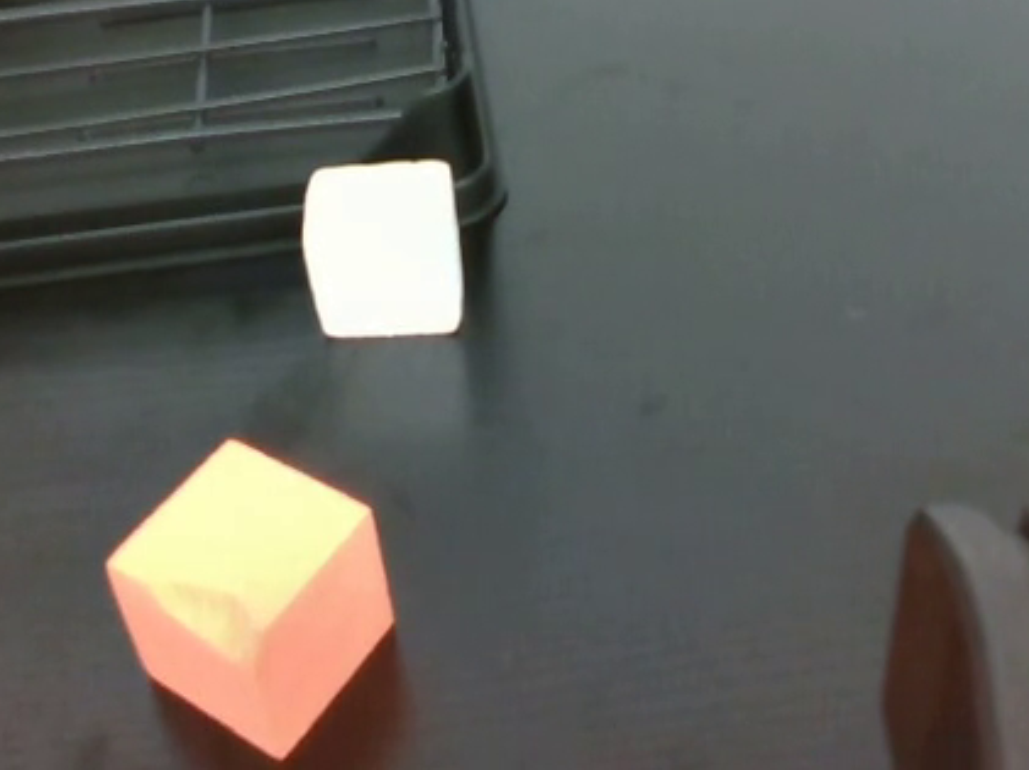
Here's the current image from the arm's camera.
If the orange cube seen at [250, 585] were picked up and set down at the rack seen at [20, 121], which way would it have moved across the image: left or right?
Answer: left
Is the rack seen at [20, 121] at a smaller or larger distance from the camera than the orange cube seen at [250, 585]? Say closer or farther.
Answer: farther
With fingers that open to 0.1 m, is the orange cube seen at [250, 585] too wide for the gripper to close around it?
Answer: No
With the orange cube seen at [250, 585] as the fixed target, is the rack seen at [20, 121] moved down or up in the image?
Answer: down
